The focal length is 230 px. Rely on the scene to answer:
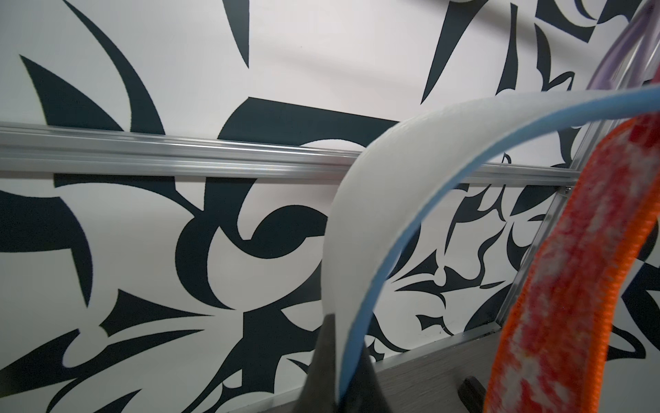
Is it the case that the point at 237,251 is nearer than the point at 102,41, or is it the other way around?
the point at 102,41

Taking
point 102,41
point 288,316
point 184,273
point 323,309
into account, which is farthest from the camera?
point 288,316

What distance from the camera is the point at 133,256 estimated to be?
26.3 centimetres

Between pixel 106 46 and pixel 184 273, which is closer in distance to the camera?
pixel 106 46

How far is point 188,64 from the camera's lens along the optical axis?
0.220 meters

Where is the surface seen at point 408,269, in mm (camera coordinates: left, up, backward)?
(-144, -131, -459)

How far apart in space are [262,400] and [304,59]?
512 millimetres

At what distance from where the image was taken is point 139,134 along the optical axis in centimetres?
21.8

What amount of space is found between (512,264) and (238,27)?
75.1 cm

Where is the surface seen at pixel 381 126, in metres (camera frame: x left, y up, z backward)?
(-0.063, 0.094, -0.319)

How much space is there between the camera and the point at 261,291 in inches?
13.62

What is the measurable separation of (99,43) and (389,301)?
1.709 ft

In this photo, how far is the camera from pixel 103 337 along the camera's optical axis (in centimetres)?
27.9

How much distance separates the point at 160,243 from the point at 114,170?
0.317 feet

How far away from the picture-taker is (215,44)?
22.2 cm

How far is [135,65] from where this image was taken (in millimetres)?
206

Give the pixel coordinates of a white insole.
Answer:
(375, 200)

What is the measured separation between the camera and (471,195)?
449 mm
